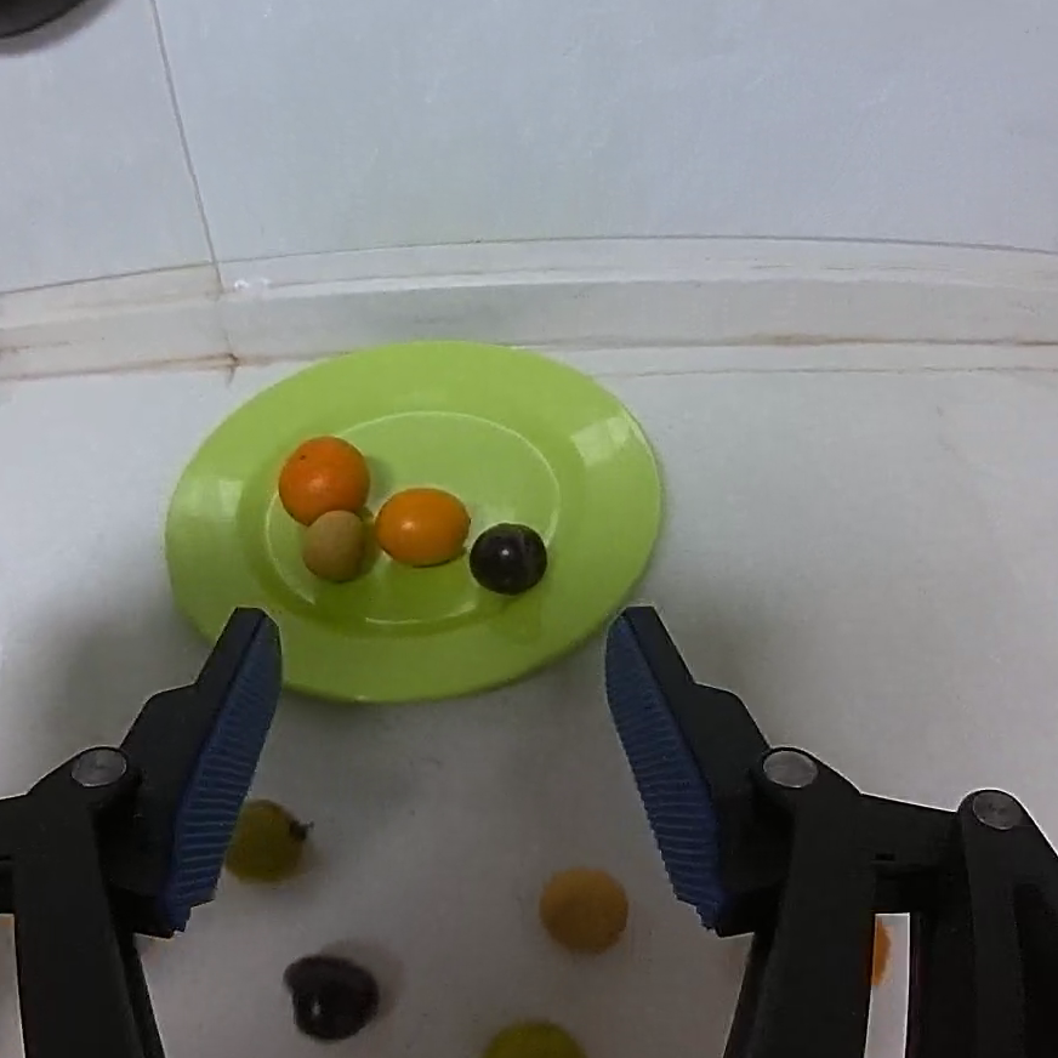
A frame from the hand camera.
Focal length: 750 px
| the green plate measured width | 22 centimeters |
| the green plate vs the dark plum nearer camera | the dark plum |
